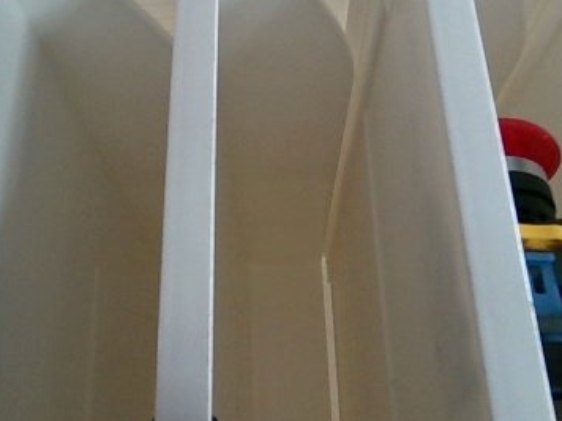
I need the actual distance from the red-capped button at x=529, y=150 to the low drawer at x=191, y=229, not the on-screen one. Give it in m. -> Straight line: 0.098 metres.
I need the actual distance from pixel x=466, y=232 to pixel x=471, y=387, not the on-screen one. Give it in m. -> Straight line: 0.034 metres.
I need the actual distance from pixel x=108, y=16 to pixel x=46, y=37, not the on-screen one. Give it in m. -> Straight line: 0.024 metres.
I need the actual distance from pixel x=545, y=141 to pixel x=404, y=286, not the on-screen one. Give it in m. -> Straight line: 0.057 metres.
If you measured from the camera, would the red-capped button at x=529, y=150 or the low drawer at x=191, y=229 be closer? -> The low drawer, by the look of it.
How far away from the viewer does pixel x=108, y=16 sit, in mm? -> 213 millimetres, roughly.
